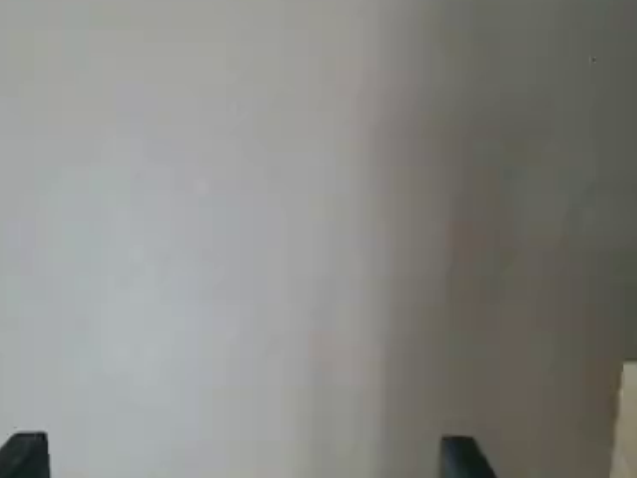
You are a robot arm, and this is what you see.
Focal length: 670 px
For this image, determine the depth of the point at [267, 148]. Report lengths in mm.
Roughly 566 mm from the viewpoint.
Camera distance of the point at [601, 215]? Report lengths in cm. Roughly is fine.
Somewhere near 58 cm.
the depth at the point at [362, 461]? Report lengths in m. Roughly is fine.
It's roughly 0.61 m from the lens.
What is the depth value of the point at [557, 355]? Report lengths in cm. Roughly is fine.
The depth is 60 cm.
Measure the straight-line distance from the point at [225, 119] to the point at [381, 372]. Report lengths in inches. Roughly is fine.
They're about 10 in apart.
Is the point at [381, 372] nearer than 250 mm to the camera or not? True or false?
false
